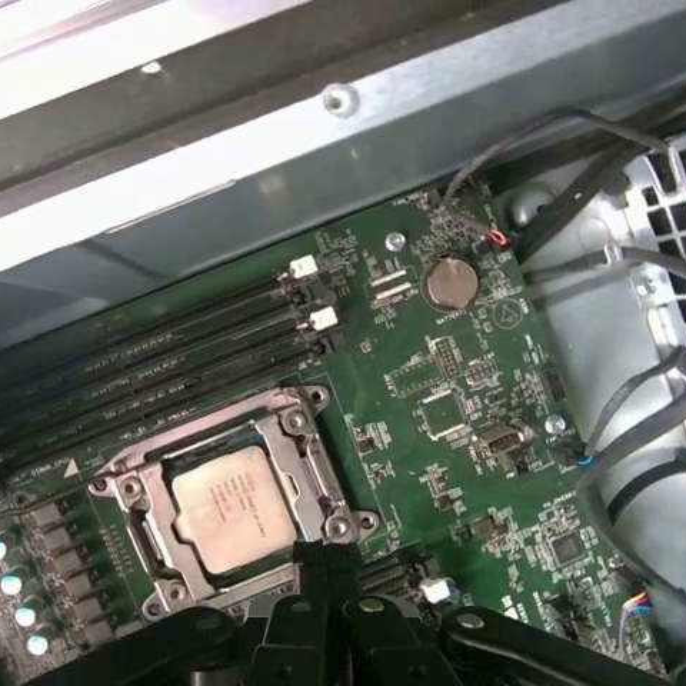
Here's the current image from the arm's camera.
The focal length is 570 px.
Let's figure out how wide the chip located at [233, 518] is. Give it in millimetres.
Answer:
43
